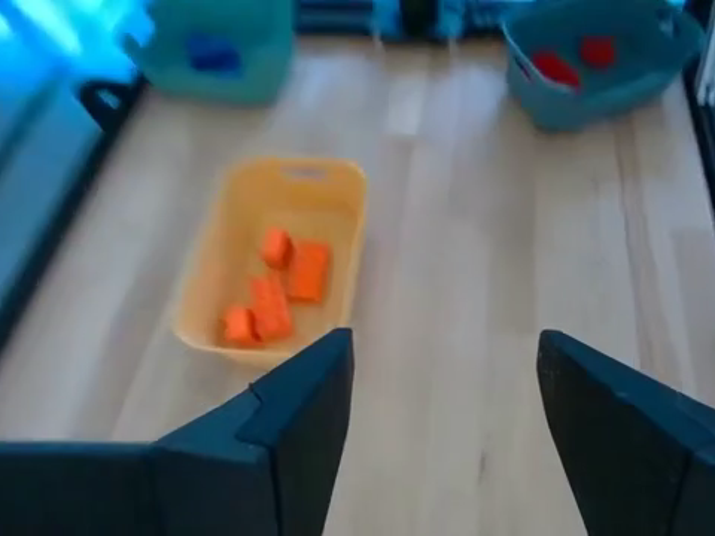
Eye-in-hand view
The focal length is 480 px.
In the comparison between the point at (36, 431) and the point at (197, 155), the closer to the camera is the point at (36, 431).
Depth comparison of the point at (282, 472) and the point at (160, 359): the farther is the point at (160, 359).
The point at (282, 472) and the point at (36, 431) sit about 504 mm from each other.
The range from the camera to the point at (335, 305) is 486 mm.
